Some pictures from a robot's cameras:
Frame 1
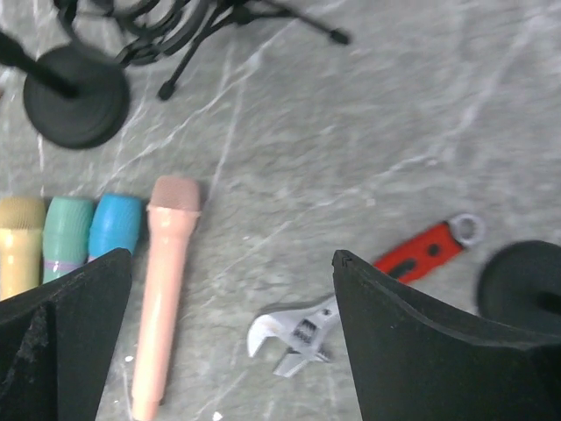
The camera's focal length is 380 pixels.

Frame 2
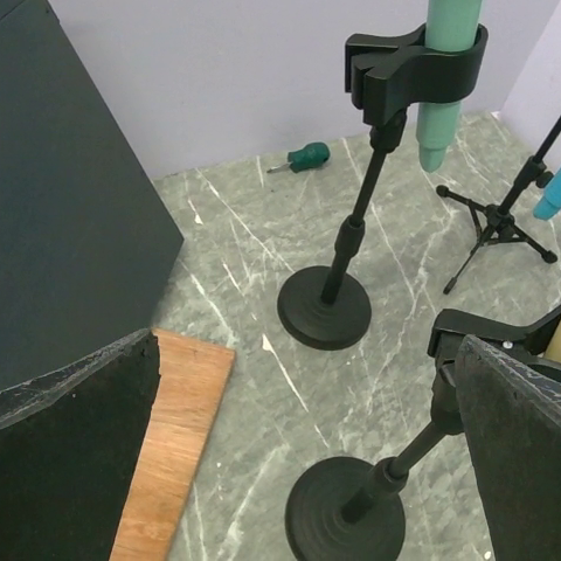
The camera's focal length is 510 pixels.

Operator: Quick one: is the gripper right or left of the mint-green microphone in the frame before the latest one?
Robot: right
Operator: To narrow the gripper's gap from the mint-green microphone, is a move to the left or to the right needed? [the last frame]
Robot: right
